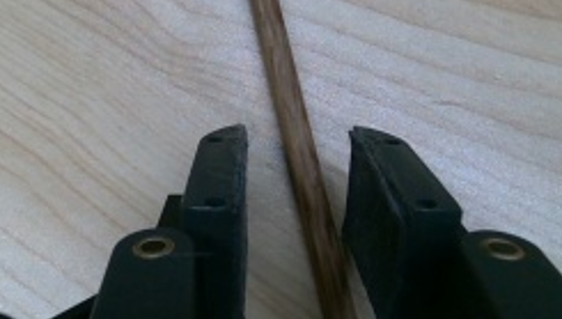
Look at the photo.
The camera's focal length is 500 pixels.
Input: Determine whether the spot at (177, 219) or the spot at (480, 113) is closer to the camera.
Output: the spot at (177, 219)
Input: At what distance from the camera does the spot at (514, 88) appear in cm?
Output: 12 cm
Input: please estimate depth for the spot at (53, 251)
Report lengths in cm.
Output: 11 cm
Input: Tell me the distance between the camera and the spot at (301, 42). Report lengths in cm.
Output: 12 cm
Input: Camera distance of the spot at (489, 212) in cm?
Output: 11 cm
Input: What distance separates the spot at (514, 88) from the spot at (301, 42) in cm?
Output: 5 cm
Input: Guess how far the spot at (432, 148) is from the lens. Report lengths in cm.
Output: 12 cm
